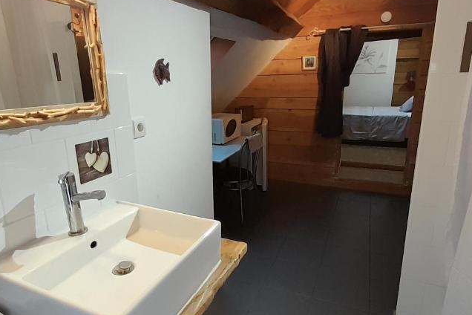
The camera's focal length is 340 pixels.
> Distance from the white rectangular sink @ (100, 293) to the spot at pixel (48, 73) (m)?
0.501 metres
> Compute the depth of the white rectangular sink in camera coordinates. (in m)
0.713 metres
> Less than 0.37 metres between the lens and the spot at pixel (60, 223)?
nope
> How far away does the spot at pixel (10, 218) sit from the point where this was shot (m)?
0.692 metres
